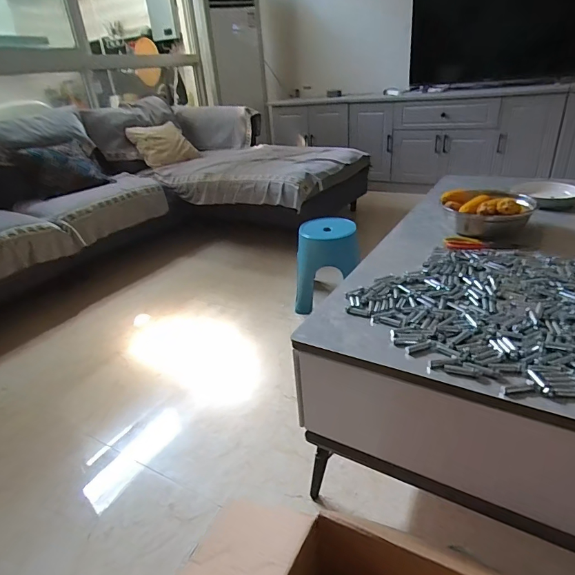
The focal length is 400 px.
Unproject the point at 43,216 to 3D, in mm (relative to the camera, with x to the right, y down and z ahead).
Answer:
(-1398, -408, 2315)

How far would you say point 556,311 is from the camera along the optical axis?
76.5cm

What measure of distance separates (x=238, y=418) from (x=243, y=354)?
0.761 metres

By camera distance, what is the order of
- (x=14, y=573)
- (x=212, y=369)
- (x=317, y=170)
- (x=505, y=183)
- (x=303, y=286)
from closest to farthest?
(x=14, y=573) < (x=505, y=183) < (x=303, y=286) < (x=212, y=369) < (x=317, y=170)

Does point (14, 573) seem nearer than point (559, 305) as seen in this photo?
No

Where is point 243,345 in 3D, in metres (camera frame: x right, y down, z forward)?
(-0.218, 0.286, 2.012)

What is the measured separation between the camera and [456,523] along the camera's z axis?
915 mm

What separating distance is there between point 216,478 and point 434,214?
1.077m

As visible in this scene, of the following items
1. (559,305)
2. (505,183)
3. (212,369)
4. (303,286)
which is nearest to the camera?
(559,305)

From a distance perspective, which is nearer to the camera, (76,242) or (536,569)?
(536,569)

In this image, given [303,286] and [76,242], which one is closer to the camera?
[303,286]

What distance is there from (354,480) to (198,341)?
3.533 feet

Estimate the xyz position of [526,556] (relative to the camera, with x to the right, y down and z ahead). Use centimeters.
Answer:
(50.0, 56.2, 84.8)

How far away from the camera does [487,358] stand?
669 mm

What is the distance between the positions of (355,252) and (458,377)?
3.749 ft

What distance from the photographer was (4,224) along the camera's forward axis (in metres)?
2.018

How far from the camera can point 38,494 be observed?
112.8 cm

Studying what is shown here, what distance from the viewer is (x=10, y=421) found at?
4.400 feet

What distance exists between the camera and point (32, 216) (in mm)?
2268

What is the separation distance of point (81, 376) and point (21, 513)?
1.877ft

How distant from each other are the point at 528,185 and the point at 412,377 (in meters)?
1.106

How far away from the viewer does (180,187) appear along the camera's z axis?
2.675m

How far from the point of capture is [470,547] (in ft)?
2.926
